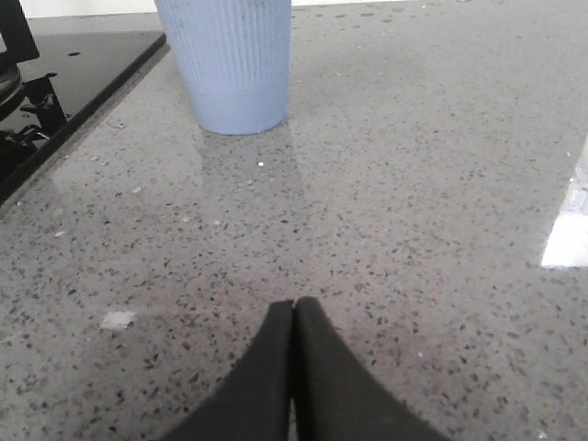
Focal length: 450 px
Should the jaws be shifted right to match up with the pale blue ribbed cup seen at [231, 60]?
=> no
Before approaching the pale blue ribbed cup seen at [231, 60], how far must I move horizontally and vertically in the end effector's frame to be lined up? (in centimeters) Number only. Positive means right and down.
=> -3.3, -6.2
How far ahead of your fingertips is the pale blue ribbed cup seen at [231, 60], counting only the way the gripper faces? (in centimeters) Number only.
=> 15.0
